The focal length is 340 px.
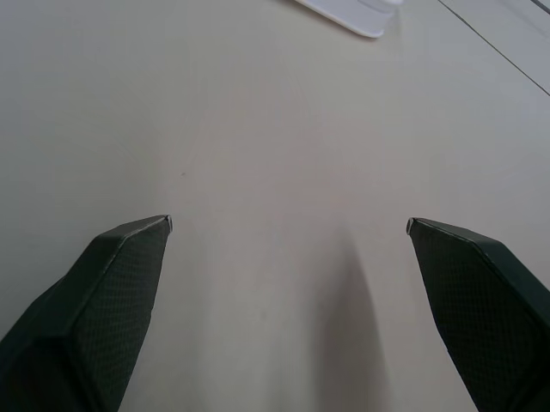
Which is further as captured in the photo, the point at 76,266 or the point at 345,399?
the point at 345,399

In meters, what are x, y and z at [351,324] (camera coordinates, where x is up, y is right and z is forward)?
(-0.037, 0.025, 0.106)

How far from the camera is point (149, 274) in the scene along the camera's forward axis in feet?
0.27

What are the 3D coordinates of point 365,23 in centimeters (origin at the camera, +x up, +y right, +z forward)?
(11.2, 5.9, 20.8)

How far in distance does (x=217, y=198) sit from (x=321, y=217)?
1.50 inches

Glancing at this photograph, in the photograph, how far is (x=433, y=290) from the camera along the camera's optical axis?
0.09 metres

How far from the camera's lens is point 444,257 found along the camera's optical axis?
0.08 meters

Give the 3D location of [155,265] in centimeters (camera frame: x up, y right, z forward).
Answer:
(-1.5, -2.9, 8.6)

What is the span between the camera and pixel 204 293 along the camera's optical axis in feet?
0.32

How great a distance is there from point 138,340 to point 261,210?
57 millimetres

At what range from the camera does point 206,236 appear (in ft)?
0.35

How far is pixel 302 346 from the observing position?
0.10 metres

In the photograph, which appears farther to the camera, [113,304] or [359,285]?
[359,285]

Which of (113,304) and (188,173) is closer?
(113,304)

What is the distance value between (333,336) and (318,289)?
15 mm

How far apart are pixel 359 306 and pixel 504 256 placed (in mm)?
53

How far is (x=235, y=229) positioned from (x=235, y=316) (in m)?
0.03

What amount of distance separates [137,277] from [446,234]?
0.07 m

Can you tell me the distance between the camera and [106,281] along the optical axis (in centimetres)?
6.3

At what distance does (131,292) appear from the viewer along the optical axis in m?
0.07

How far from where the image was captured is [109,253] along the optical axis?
6.6 cm
